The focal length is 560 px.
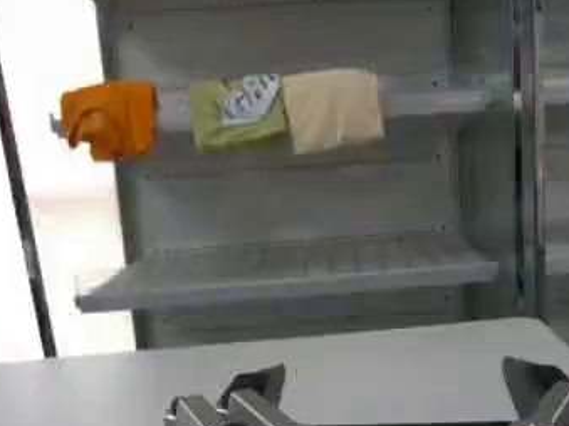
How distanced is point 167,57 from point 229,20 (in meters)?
0.193

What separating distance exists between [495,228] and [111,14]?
3.720ft

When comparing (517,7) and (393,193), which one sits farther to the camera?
(393,193)

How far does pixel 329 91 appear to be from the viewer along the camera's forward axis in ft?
3.762

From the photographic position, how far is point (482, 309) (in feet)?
4.313

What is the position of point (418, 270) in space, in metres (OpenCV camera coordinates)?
(0.288, 0.123, 1.158)

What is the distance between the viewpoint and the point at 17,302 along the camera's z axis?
194.3cm

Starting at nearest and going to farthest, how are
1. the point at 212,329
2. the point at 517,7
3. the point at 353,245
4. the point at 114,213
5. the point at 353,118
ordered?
1. the point at 517,7
2. the point at 353,118
3. the point at 353,245
4. the point at 212,329
5. the point at 114,213

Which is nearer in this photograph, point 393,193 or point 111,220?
point 393,193

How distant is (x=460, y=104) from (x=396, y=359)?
743 millimetres

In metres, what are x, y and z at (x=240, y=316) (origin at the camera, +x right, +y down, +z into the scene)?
(-0.115, 0.288, 1.572)

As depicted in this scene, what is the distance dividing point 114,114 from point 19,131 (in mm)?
807

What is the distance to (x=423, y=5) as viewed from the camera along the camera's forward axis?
58.34 inches

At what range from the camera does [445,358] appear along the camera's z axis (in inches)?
21.38

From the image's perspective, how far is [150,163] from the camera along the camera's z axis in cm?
158.5

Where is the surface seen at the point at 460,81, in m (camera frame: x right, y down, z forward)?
(0.457, -0.341, 1.411)

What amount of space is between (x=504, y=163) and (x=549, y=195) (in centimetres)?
48.3

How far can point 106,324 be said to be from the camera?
187.0 centimetres

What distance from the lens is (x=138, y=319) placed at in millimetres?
1613

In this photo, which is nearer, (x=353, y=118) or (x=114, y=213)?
(x=353, y=118)

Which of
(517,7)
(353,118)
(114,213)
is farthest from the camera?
(114,213)

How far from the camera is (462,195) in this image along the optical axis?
1482mm

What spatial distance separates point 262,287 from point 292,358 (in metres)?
0.597
